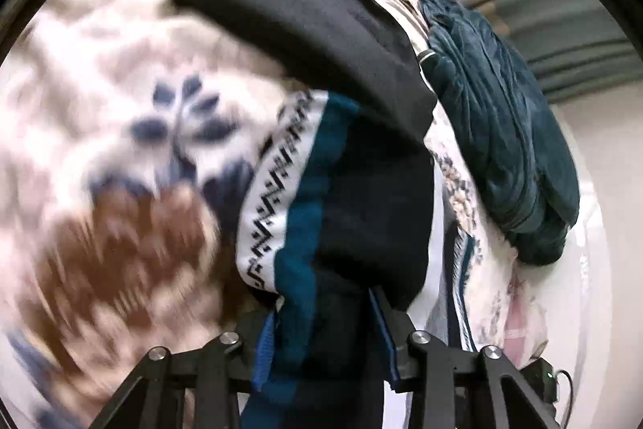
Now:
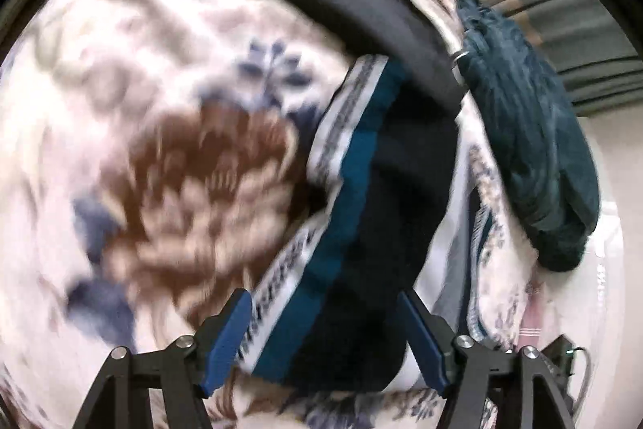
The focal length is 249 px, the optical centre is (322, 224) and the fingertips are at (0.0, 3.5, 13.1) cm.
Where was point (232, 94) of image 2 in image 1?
[128, 174]
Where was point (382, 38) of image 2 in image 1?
[332, 51]
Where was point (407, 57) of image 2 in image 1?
[364, 72]
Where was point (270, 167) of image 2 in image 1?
[186, 274]
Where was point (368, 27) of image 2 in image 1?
[314, 39]
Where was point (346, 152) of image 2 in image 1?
[281, 244]
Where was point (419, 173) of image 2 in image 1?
[382, 249]
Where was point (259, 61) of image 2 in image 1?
[163, 115]
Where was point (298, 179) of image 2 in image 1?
[227, 275]
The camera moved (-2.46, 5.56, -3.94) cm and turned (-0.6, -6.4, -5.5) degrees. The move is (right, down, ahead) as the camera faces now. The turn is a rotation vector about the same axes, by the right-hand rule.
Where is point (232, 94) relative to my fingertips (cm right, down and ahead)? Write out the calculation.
In image 1: (128, 174)
Lens distortion: too large to triangulate
Estimated depth ~ 15.1 cm
Right of the camera ~ -6.4 cm
Down from the camera ~ -9.3 cm
Offset = (right, down, depth) - fingertips = (-6.4, -9.3, 15.1) - (0.0, 3.5, 13.1) = (-6.4, -12.8, 2.0) cm
Would the fingertips close on that exact spot? no
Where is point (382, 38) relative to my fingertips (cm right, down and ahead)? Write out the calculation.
In image 1: (332, 51)
Lens distortion: too large to triangulate
Estimated depth ~ 20.3 cm
Right of the camera ~ 6.3 cm
Down from the camera ~ -19.6 cm
Offset = (right, down, depth) - fingertips = (6.3, -19.6, 20.3) - (0.0, 3.5, 13.1) = (6.3, -23.1, 7.2) cm
Would the fingertips close on that exact spot? no
